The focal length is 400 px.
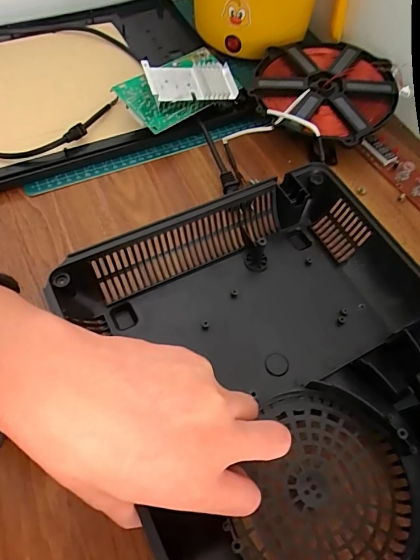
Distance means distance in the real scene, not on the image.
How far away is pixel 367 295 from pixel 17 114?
534 mm

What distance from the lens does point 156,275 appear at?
1.178 feet

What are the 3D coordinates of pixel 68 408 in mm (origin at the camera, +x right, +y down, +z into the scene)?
(-63, 57, 179)

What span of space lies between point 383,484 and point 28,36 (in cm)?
65.0

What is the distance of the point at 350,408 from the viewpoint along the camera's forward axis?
304 millimetres

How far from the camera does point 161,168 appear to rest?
1.449 ft

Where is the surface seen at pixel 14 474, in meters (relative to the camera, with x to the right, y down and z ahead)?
(-0.137, 0.136, 0.283)

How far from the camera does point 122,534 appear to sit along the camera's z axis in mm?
267

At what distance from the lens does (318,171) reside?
0.38 m

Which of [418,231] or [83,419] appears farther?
[418,231]

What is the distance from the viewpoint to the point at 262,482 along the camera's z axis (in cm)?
27.9

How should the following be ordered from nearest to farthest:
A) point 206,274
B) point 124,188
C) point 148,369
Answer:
point 148,369
point 206,274
point 124,188

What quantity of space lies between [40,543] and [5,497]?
1.53 inches

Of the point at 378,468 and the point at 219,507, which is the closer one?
the point at 219,507

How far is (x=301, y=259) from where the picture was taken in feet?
1.25

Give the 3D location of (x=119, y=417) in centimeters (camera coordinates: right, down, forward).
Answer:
(-4.1, 6.3, 18.6)

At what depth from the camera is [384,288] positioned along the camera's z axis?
0.35 metres

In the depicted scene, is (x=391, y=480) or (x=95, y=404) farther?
(x=391, y=480)

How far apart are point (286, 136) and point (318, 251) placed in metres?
0.15

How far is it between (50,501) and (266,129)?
15.52 inches

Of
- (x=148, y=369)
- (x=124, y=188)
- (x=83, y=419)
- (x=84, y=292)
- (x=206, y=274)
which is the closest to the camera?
(x=83, y=419)

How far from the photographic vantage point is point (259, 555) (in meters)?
0.26

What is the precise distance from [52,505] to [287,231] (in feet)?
0.97
